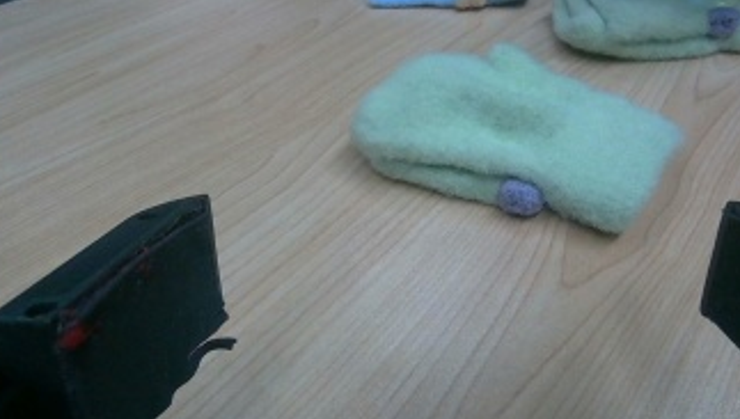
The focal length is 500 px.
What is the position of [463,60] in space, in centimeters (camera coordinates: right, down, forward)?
(3.9, -6.2, 20.4)

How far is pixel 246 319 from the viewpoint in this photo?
6.13 inches

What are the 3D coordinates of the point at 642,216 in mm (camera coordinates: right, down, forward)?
(94, 2, 164)

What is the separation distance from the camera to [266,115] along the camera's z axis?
0.241 m

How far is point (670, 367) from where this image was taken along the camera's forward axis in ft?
0.409

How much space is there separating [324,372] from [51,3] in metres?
0.410

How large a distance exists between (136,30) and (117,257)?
1.051 feet

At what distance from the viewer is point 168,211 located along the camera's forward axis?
0.087 m

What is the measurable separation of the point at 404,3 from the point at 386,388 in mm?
258

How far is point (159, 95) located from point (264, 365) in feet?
0.601

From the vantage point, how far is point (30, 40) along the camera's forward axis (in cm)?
35.1

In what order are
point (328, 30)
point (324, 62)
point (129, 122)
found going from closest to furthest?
point (129, 122), point (324, 62), point (328, 30)

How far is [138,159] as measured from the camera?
22.8cm

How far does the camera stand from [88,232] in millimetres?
196

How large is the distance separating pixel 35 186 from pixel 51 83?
0.105 meters

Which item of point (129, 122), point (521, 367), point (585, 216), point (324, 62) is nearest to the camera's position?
point (521, 367)

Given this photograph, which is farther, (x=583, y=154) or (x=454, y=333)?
(x=583, y=154)

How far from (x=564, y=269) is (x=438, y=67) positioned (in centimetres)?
9.5

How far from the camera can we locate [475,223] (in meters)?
0.172

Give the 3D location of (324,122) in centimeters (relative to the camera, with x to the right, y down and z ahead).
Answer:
(-2.1, -4.0, 23.1)

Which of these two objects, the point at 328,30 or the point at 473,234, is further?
the point at 328,30

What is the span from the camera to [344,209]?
0.186 meters
